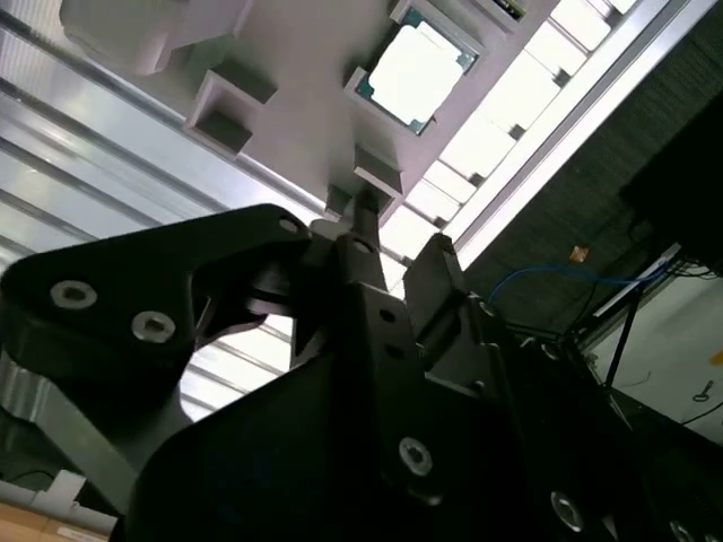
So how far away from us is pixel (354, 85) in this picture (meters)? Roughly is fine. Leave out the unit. 0.26
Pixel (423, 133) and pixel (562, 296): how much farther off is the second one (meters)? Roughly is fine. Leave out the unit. 1.07
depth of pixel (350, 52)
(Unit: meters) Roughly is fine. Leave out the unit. 0.26
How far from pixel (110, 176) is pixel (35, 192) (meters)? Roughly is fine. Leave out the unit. 0.06
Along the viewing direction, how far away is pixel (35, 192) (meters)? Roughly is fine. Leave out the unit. 0.32
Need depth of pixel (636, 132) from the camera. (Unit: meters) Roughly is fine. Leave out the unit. 1.09
